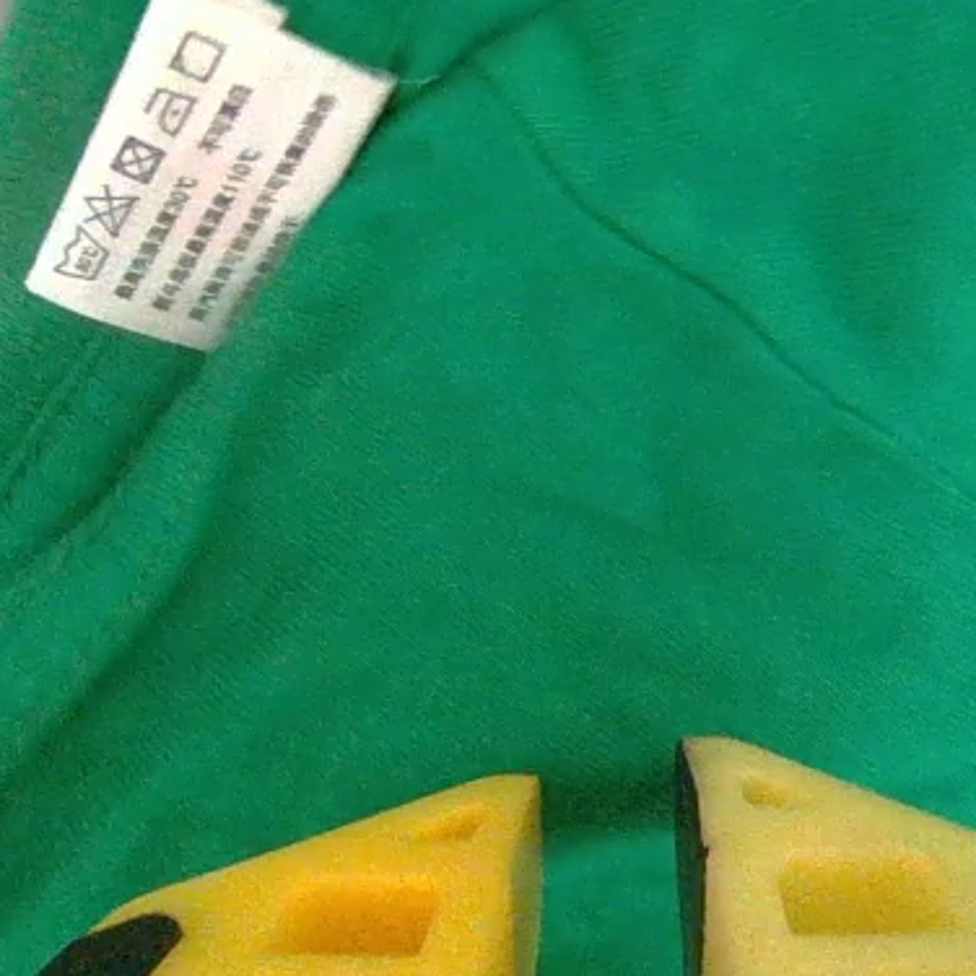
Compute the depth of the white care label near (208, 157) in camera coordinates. The camera is 0.086 m from the white care label near (208, 157).
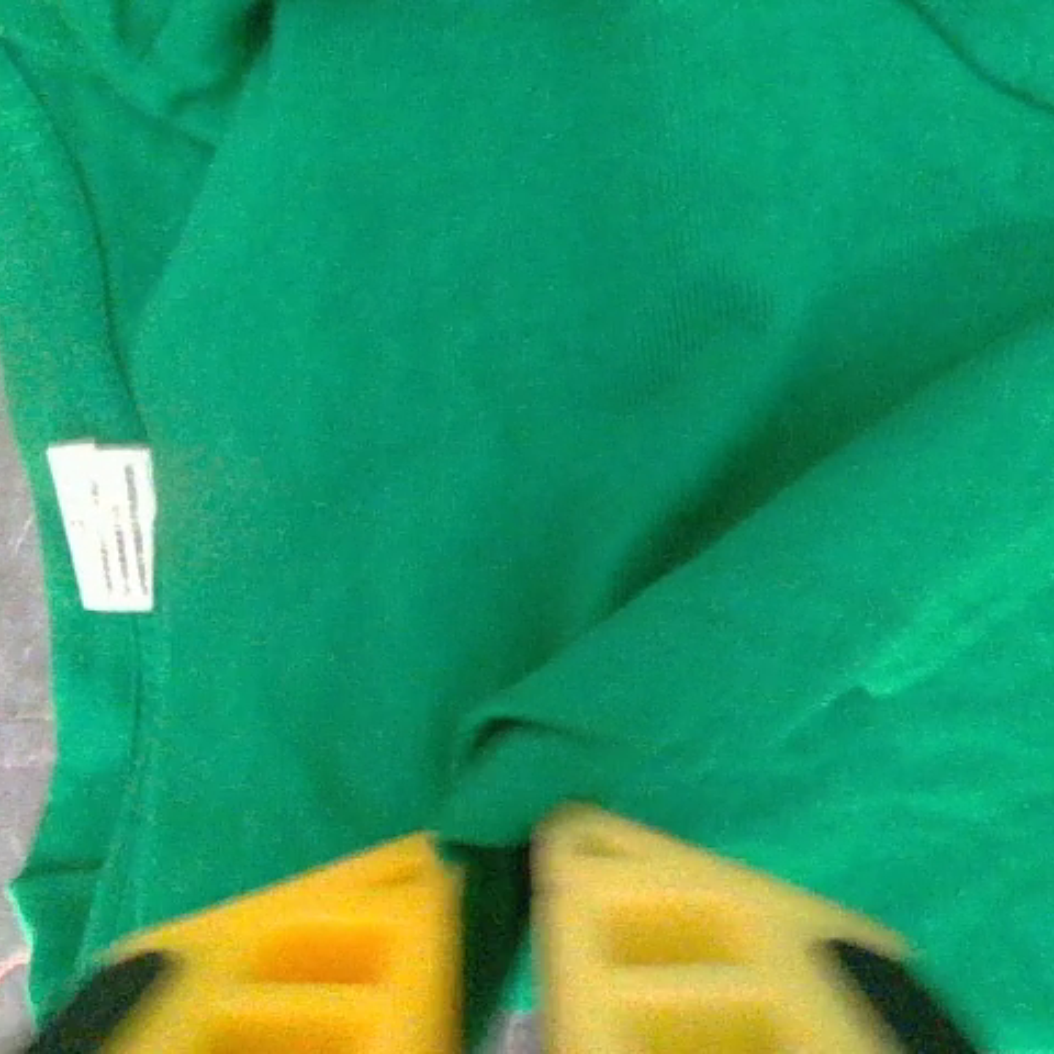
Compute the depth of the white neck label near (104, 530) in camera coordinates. The camera is 0.157 m from the white neck label near (104, 530).
